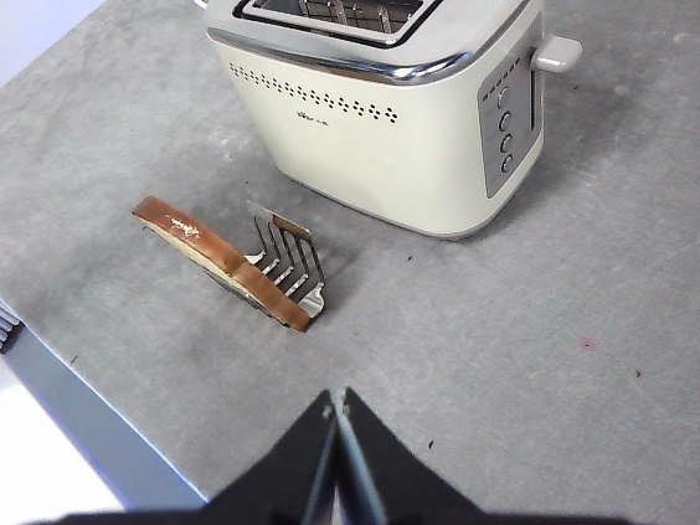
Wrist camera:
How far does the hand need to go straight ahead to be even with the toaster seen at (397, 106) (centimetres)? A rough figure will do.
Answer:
27
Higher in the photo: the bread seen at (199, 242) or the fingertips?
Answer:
the bread seen at (199, 242)
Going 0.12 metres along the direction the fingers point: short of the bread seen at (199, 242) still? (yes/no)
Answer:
yes
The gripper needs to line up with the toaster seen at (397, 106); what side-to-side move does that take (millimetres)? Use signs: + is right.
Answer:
38
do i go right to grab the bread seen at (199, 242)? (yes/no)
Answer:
no
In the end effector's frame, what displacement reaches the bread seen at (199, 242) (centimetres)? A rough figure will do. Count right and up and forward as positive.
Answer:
-9, -3, 26
